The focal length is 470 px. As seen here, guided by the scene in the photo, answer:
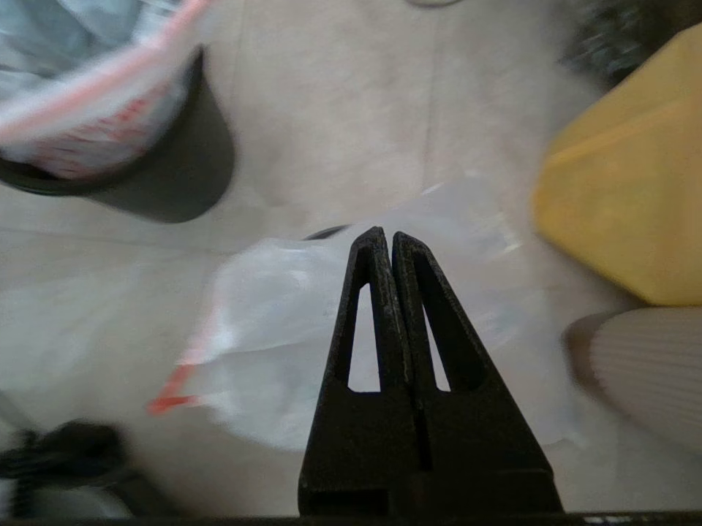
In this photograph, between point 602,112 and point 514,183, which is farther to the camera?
point 514,183

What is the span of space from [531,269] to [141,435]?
0.61 m

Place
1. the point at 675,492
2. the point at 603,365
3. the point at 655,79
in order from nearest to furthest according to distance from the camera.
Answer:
the point at 655,79 < the point at 603,365 < the point at 675,492

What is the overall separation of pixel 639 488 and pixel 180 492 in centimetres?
67.7

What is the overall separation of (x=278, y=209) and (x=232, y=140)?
0.12 metres

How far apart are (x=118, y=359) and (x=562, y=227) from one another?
2.151 feet

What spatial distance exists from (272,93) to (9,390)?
0.58 meters

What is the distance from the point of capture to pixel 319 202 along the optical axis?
69.8 cm

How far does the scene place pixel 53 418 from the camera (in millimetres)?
658

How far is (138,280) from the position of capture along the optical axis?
682 millimetres

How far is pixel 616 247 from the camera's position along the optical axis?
0.59 metres

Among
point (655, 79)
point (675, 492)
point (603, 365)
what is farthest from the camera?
point (675, 492)

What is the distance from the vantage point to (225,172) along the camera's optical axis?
2.117 feet

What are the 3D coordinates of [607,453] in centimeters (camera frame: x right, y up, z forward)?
(38.8, -28.9, 70.2)

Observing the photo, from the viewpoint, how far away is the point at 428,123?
0.71 metres

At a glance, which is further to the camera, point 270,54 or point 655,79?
point 270,54

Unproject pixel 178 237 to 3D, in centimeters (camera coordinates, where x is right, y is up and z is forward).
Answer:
(-25.6, 3.8, 69.0)

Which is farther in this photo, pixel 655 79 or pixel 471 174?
pixel 471 174

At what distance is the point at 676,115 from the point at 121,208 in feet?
2.02

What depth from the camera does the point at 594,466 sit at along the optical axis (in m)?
0.70

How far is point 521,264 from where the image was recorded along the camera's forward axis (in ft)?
2.09

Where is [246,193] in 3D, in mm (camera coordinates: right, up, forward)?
(-156, 103, 698)

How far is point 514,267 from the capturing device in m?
0.64
